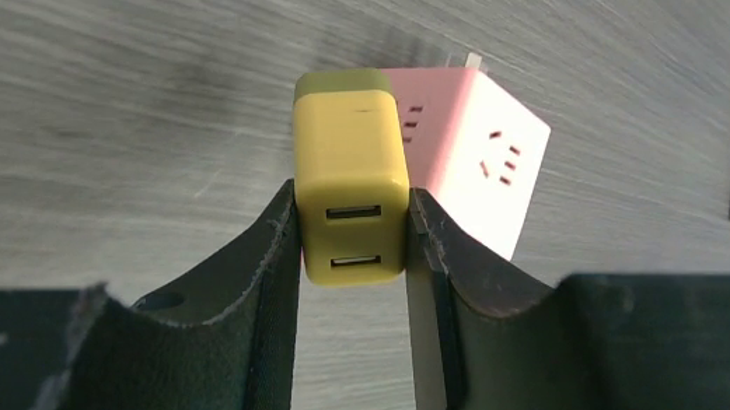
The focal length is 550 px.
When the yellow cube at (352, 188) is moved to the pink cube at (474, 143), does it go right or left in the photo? right
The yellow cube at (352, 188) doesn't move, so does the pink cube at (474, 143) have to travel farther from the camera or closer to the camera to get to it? closer
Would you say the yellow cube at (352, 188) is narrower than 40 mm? yes
